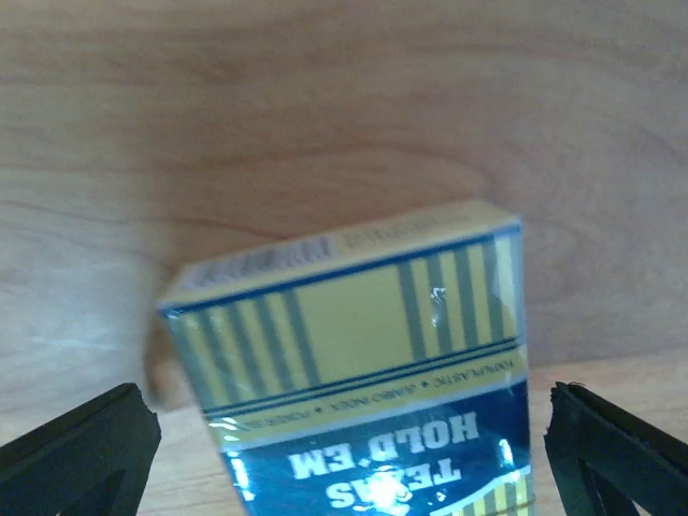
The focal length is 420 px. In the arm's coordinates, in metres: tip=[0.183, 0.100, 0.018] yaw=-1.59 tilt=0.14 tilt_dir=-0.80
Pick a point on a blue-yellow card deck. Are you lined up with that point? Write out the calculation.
Blue-yellow card deck: pixel (355, 359)
Going straight down, the gripper lands at: (349, 406)
Gap right in the picture ≈ 0.001 m
Gap up in the picture ≈ 0.020 m
Picture right, in the arm's axes = (cos(yaw), sin(yaw)) = (cos(-1.59), sin(-1.59)) = (-0.019, -1.000)
Picture up, in the arm's axes = (-sin(yaw), cos(yaw)) = (1.000, -0.019)
Move = gap right × picture right + gap up × picture up = 0.001 × (-0.019, -1.000) + 0.020 × (1.000, -0.019) = (0.020, -0.001) m
Target = tip + move = (0.183, 0.100) + (0.020, -0.001) = (0.203, 0.099) m
Length of the move = √(0.020² + (-0.001)²) = 0.02002 m
Lined up (within 0.02 m)? 0.02002 ≥ 0.02, so no
